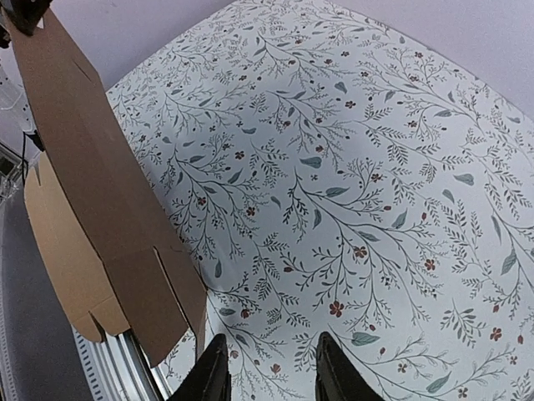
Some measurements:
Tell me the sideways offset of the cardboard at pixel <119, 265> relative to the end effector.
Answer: 7.8 centimetres to the left
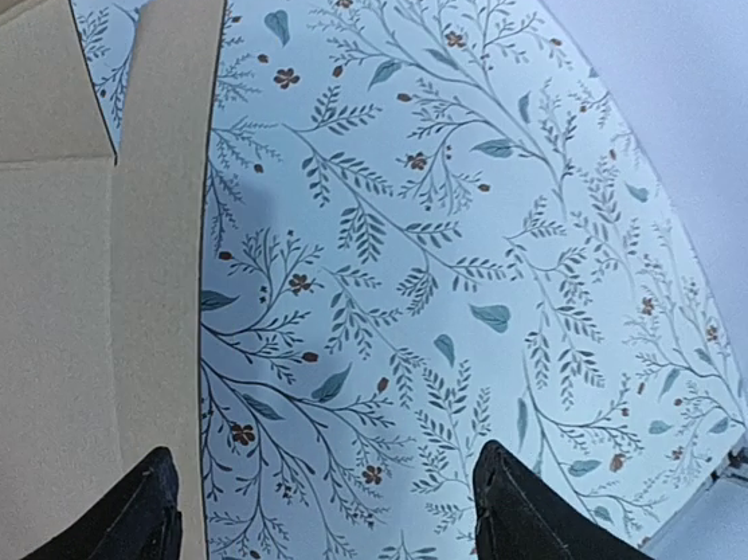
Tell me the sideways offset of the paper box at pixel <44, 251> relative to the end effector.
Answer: 14.1 centimetres to the left
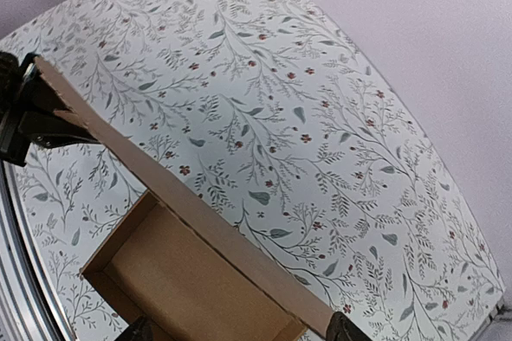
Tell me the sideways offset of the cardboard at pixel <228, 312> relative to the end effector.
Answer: 1.1 centimetres to the left
